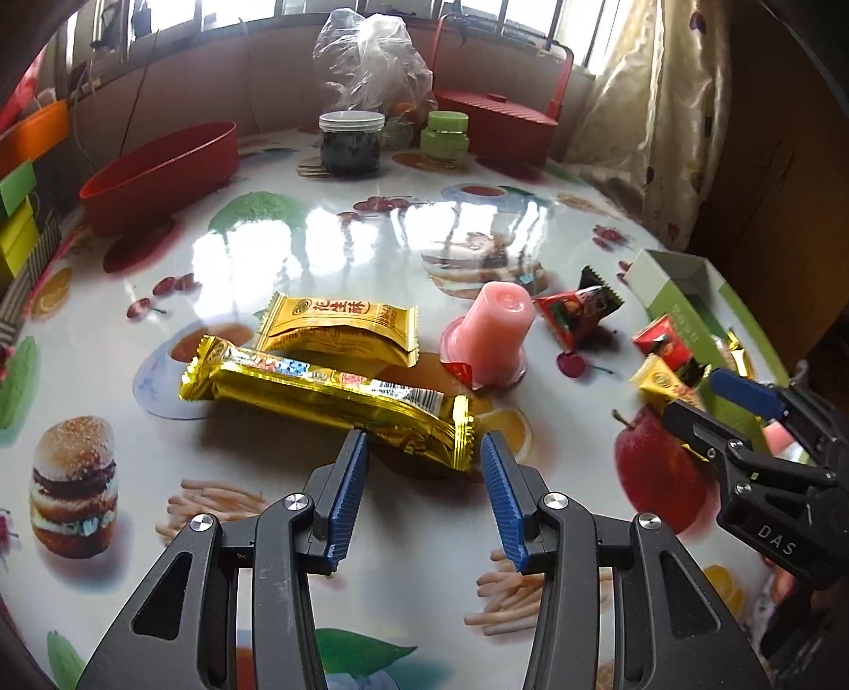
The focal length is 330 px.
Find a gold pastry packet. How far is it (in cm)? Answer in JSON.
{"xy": [337, 329], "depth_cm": 14.3}
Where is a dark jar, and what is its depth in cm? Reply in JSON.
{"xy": [351, 144], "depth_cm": 27.4}
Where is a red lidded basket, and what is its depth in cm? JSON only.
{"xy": [504, 125], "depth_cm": 35.0}
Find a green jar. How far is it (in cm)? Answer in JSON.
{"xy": [446, 136], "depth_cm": 31.5}
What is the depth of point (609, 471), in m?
0.14
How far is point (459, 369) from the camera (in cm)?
15.9
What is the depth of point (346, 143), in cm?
27.2
